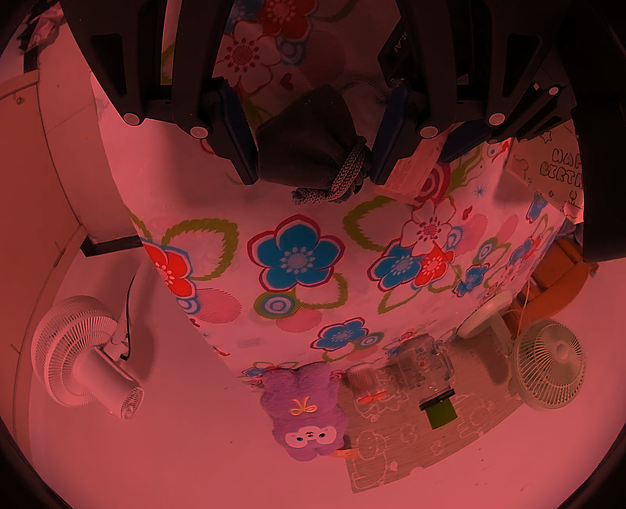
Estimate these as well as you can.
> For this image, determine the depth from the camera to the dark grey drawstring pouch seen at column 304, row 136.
9.7 cm
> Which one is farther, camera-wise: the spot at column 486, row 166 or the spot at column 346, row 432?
The spot at column 346, row 432
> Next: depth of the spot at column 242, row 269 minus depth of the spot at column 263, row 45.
10.1 cm
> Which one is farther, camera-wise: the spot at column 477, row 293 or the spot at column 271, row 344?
The spot at column 477, row 293
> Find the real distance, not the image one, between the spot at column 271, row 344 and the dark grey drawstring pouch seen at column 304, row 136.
27.4 cm
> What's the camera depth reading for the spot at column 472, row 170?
17.9 cm
